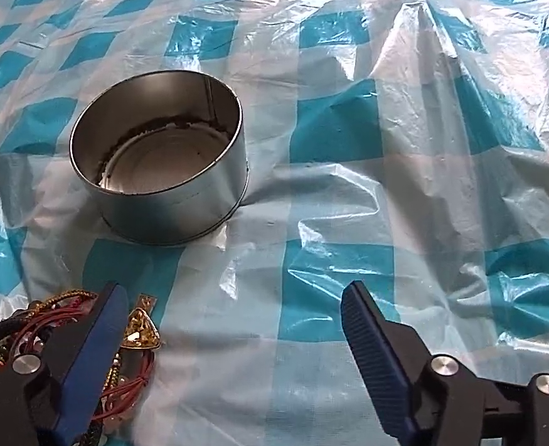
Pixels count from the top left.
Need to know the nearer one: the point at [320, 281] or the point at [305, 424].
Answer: point at [305, 424]
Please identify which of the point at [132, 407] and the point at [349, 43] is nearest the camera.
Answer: point at [132, 407]
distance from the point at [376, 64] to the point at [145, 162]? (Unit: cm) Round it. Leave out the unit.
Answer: 17
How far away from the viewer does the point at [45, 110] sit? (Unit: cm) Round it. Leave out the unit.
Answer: 25
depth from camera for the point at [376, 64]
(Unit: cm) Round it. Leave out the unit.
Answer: 24
